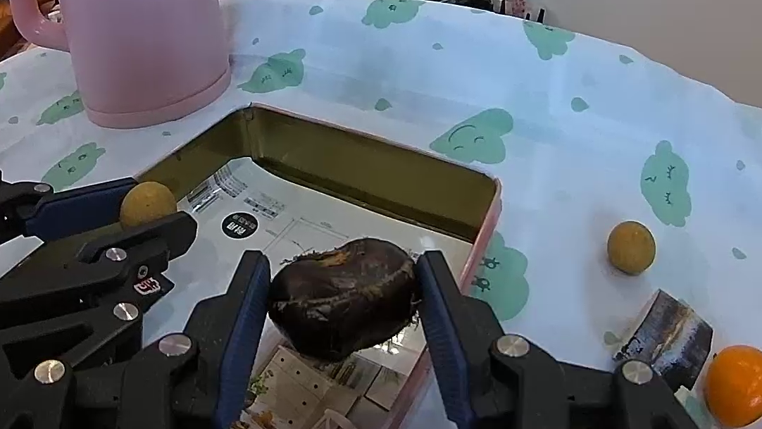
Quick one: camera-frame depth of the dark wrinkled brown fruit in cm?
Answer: 9.9
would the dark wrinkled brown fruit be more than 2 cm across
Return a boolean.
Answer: true
